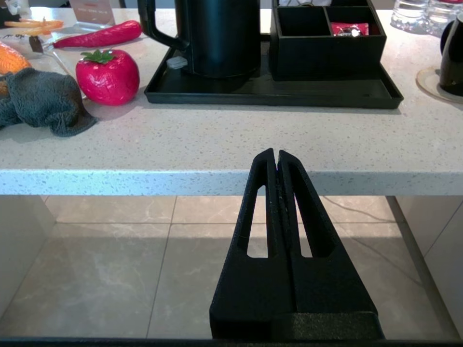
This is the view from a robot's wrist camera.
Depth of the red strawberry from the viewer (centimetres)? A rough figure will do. 40 cm
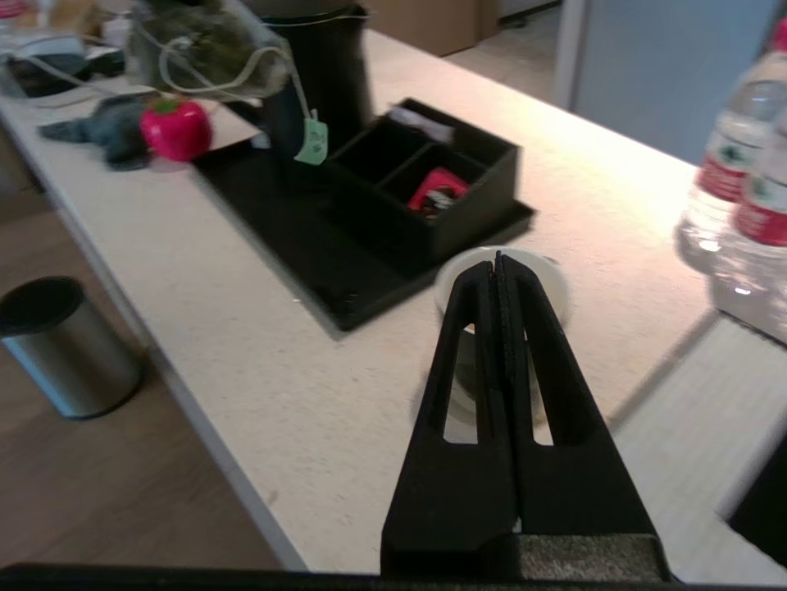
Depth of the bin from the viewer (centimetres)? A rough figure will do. 129 cm
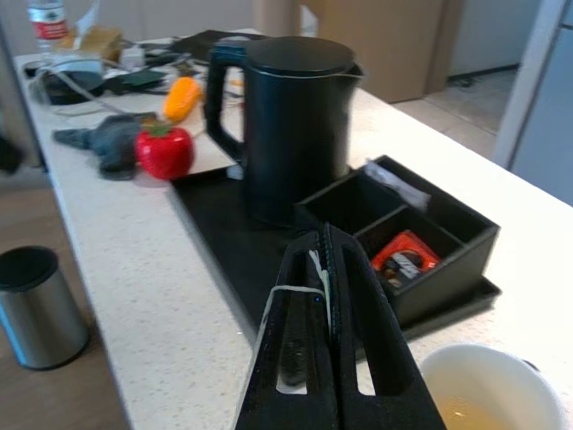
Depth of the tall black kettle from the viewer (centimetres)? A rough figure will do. 50 cm
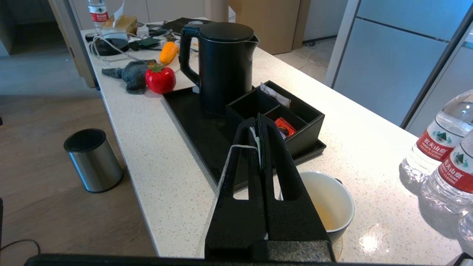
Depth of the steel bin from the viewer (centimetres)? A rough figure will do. 132 cm
